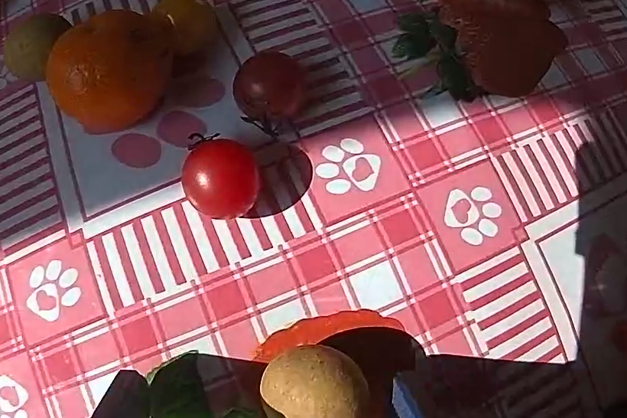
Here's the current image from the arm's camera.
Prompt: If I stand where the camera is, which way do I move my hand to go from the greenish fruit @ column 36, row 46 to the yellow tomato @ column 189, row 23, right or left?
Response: right

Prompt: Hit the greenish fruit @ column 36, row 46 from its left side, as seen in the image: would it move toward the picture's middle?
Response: yes

